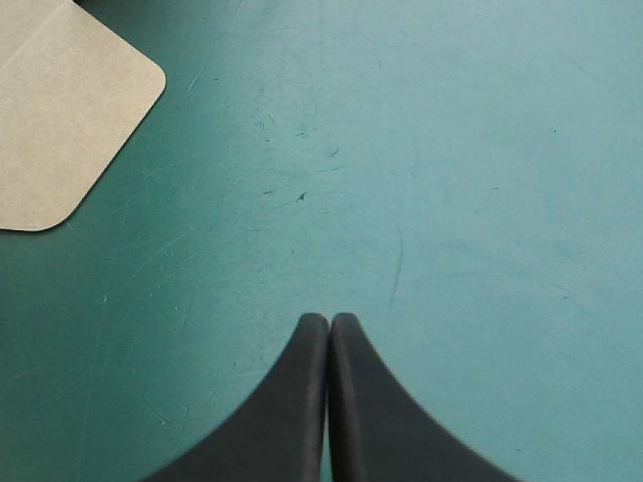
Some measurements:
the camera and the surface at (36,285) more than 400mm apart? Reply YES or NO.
NO
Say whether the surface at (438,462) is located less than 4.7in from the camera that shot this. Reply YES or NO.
YES
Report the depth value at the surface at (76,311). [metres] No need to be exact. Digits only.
0.24
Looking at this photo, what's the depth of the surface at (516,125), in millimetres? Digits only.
283
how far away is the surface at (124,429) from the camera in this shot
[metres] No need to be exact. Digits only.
0.22
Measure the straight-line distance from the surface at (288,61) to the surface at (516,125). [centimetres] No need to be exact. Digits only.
14
